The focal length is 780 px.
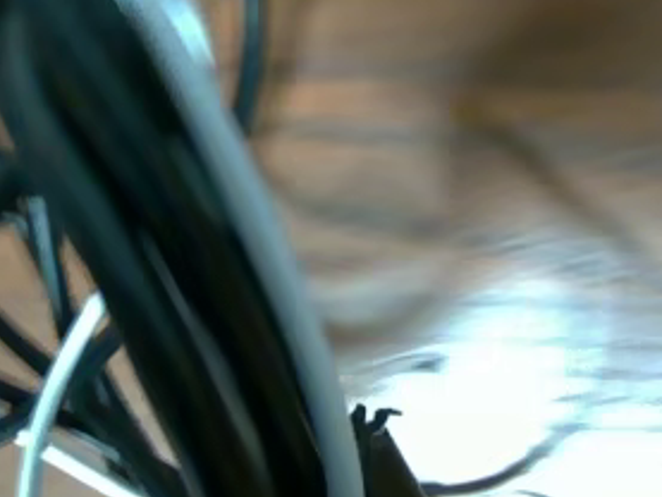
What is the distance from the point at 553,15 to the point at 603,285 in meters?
0.048

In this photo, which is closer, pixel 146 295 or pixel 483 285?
pixel 146 295

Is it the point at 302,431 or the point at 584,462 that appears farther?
the point at 584,462

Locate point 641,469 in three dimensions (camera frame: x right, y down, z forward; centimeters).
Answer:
(5.7, 4.0, 14.6)

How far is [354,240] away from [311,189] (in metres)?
0.013

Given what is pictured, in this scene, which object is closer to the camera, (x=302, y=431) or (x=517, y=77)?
(x=302, y=431)

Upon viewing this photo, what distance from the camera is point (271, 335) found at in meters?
0.076

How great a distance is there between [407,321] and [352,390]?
0.020 m

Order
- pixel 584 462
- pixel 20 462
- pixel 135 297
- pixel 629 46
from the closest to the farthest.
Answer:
pixel 135 297 → pixel 629 46 → pixel 584 462 → pixel 20 462

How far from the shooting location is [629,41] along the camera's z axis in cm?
12.8

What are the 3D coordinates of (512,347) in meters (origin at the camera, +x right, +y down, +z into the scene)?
(0.034, 0.018, 0.148)

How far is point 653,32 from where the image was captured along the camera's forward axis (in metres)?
0.127

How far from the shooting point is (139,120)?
71 mm

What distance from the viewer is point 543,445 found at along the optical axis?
150mm

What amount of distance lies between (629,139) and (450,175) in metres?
0.031

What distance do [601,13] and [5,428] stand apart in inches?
6.30

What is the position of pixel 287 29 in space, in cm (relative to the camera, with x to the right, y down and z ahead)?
(-0.8, -4.1, 14.6)

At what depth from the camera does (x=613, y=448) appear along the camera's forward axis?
14.6 cm

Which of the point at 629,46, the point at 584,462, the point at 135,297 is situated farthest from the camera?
the point at 584,462

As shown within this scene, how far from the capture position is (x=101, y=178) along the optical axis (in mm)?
70

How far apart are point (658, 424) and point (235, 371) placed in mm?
99

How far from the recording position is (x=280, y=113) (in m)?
0.150

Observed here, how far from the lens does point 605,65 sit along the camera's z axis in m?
0.130
